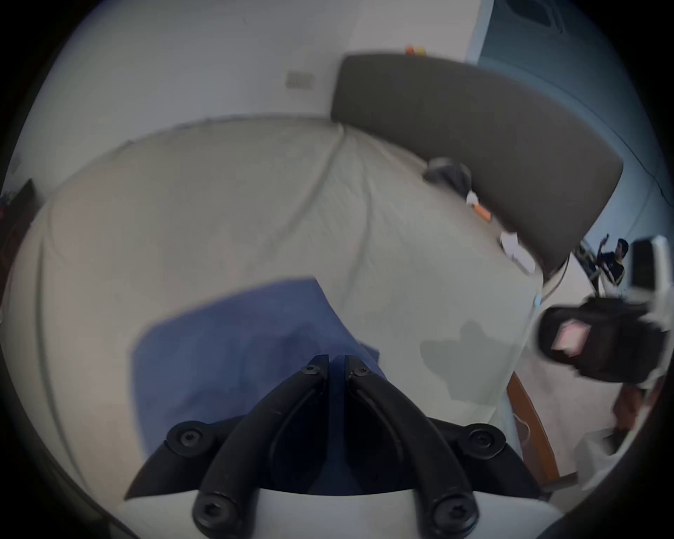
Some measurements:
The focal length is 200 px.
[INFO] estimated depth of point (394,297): 22.9 cm
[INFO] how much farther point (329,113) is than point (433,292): 84.3 cm
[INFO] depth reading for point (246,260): 22.4 cm
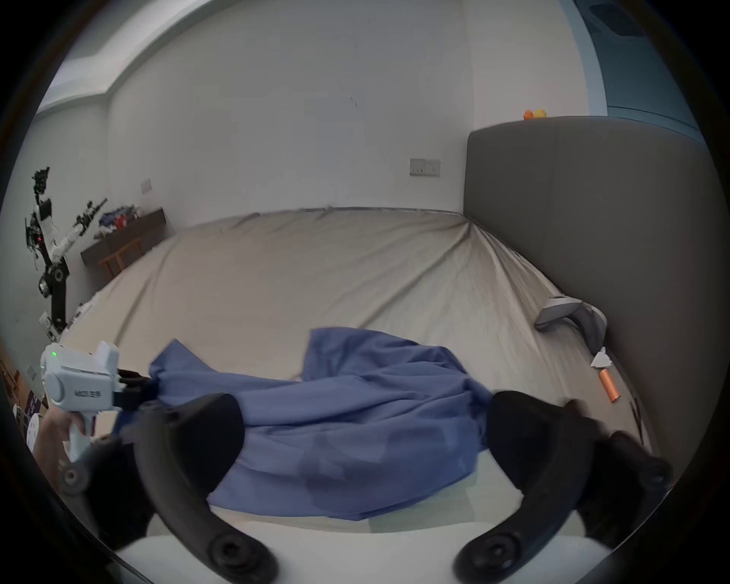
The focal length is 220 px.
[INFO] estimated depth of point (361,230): 85.2 cm
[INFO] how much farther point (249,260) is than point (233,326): 26.6 cm
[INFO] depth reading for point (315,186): 115.3 cm
